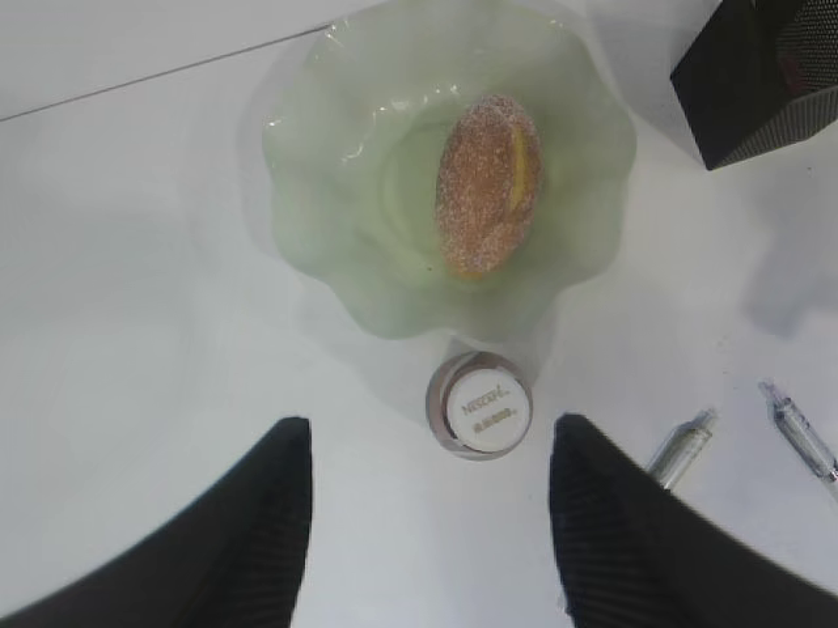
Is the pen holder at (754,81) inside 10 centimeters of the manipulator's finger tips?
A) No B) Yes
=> A
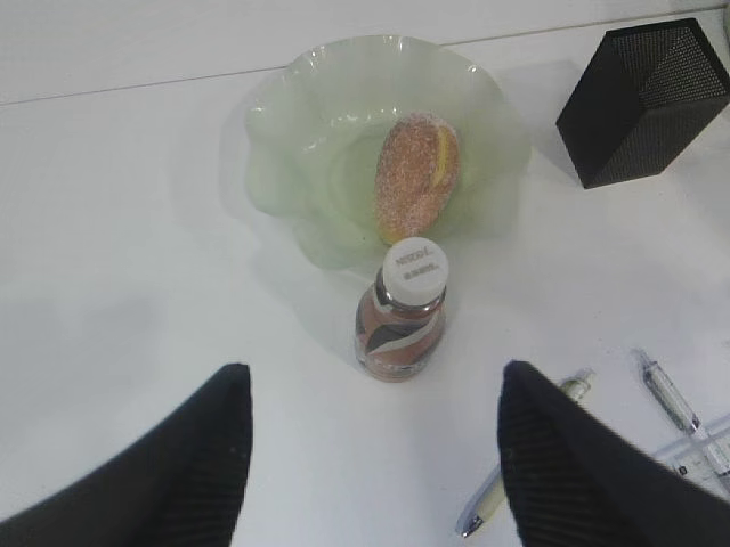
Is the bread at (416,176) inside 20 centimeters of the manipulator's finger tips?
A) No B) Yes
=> A
